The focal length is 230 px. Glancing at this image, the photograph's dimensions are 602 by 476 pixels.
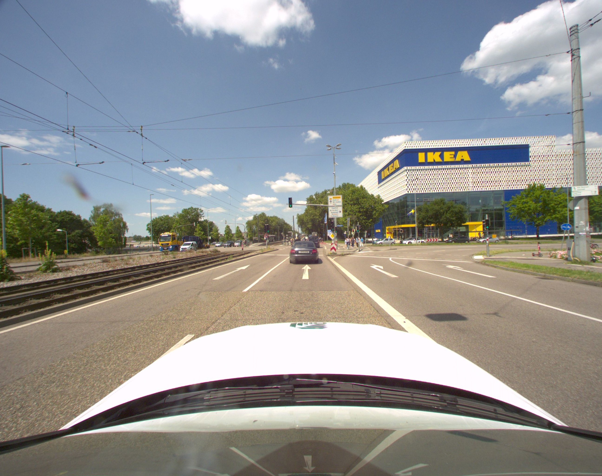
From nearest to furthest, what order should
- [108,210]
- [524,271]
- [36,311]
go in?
[36,311] → [524,271] → [108,210]

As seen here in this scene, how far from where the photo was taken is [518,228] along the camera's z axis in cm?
7337

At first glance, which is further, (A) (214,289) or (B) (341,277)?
(B) (341,277)

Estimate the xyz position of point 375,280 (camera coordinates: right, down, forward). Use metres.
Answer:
(2.48, 1.53, 7.97)

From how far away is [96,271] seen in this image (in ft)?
46.7

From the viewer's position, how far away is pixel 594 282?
7.11 metres

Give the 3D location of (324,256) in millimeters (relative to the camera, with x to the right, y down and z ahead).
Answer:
(1666, 1696, 19276)

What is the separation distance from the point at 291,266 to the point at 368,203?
5480 centimetres

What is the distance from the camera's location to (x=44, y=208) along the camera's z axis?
2558 inches

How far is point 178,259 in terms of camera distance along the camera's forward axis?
2061cm

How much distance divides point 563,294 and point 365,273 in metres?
5.61

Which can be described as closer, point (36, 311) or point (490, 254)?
point (36, 311)

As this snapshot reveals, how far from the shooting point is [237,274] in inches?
383

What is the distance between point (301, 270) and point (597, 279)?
10109 millimetres

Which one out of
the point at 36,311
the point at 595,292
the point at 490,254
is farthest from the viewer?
the point at 490,254

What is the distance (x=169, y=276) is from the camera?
10776 mm

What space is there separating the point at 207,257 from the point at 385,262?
679 inches

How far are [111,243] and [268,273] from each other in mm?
41508

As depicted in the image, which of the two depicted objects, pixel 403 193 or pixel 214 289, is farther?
pixel 403 193

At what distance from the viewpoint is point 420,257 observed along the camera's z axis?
18582 mm

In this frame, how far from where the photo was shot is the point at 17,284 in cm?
999

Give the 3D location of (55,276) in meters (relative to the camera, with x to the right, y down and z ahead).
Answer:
(-13.06, 2.07, 11.79)

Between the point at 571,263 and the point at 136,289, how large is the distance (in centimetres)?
1921
